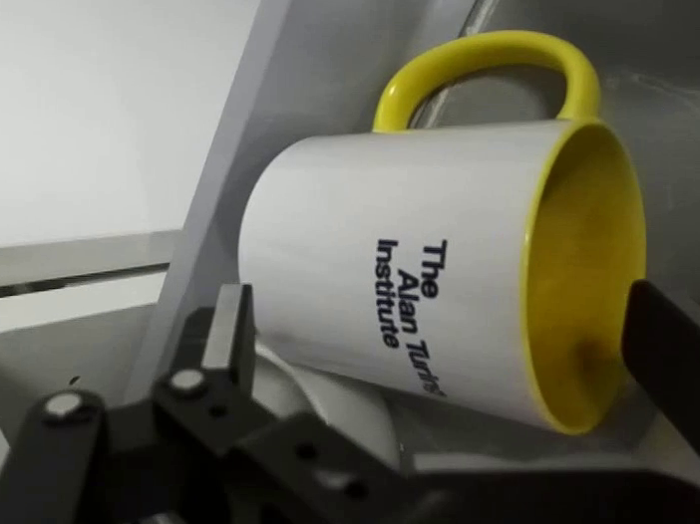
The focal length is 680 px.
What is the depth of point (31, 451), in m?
0.10
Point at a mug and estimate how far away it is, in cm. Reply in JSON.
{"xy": [443, 244], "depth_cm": 16.3}
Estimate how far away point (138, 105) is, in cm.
40.9
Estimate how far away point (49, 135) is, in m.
0.34
